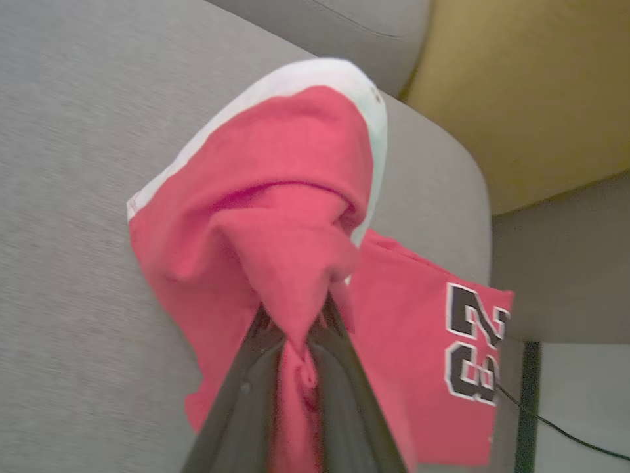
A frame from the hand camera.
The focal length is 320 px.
The spot at pixel (546, 164) is farther from the camera than the spot at pixel (615, 71) by 12.5 cm.
Ranking the spot at pixel (556, 444) and the spot at pixel (26, 77) by depth, the farther comes out as the spot at pixel (556, 444).
The estimated depth of the spot at pixel (108, 245) from the camera is 20.5 cm.
The spot at pixel (474, 313) lies at roughly 31.4 cm from the camera.
The camera sees the spot at pixel (590, 443) at a depth of 75.1 cm.
The distance from the spot at pixel (546, 164) to the spot at pixel (26, 77) is 57.3 cm.
A string stretched from the spot at pixel (590, 443) to the spot at pixel (108, 245) would measure 108.4 cm.
Going straight from the spot at pixel (615, 71) to the spot at pixel (474, 313) covers 28.0 cm.
